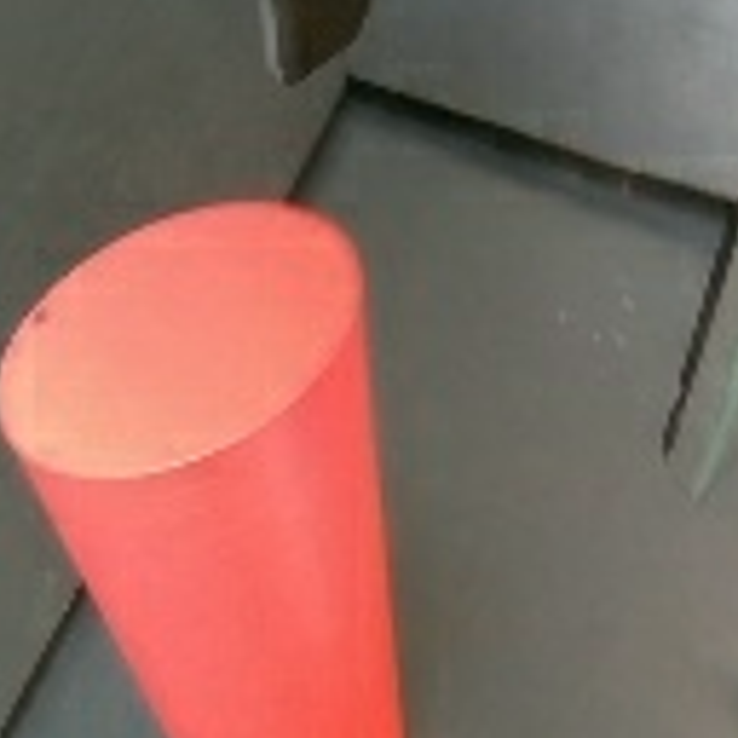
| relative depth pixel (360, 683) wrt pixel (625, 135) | -15 cm |
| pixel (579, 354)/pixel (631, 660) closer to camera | pixel (631, 660) |
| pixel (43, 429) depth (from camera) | 13 cm |
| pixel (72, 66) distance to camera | 30 cm |
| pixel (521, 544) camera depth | 28 cm |
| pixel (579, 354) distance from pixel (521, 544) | 6 cm |
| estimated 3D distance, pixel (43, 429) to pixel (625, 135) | 27 cm |
